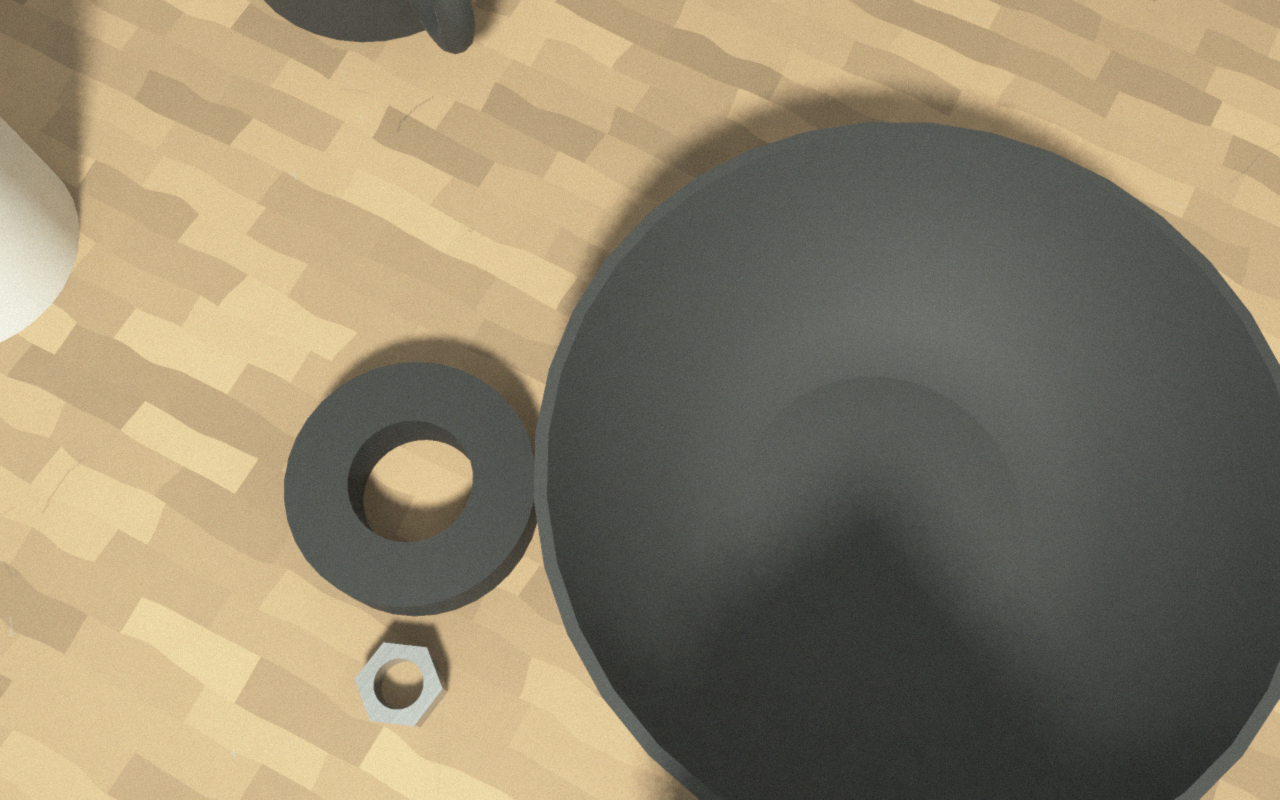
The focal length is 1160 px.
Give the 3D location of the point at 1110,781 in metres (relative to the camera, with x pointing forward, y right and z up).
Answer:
(0.259, 0.105, -0.085)

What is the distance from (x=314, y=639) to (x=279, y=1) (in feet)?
0.625

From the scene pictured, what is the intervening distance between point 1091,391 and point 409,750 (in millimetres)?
201

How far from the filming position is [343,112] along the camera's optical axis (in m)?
0.351

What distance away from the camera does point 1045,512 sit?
0.311 meters

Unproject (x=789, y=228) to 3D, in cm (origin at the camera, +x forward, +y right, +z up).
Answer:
(30.8, 4.0, 4.5)

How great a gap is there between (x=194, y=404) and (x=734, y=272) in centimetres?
15.4

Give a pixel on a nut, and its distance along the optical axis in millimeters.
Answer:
(377, 673), 293 millimeters

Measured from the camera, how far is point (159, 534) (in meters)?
0.312

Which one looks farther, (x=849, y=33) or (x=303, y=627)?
(x=849, y=33)

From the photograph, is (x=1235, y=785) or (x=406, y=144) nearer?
(x=1235, y=785)

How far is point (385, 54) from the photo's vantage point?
357 mm

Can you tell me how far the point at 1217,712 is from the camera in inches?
10.13

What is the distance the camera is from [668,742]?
25.1cm

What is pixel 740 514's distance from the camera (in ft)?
1.020

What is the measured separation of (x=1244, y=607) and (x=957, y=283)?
0.352 ft

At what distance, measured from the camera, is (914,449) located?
0.317 meters

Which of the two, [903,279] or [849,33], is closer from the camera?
[903,279]
